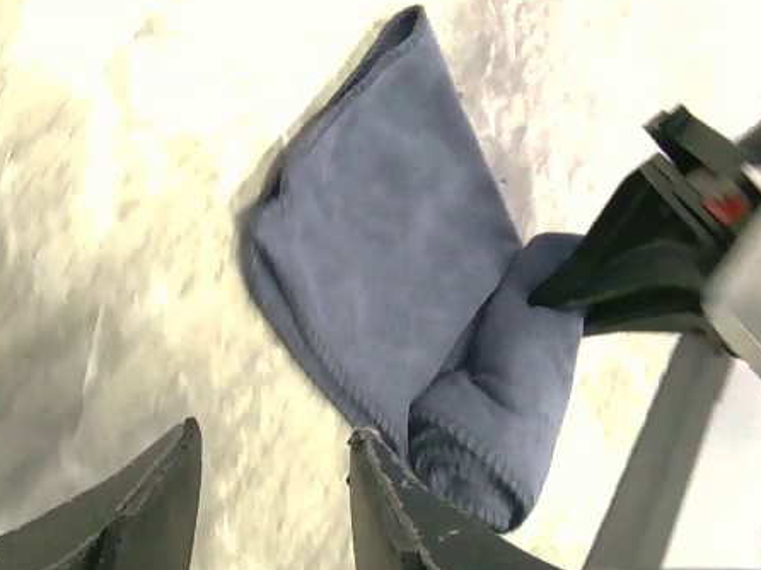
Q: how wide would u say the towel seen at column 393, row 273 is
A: Approximately 16.6cm
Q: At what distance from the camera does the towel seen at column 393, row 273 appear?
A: Approximately 27.9cm
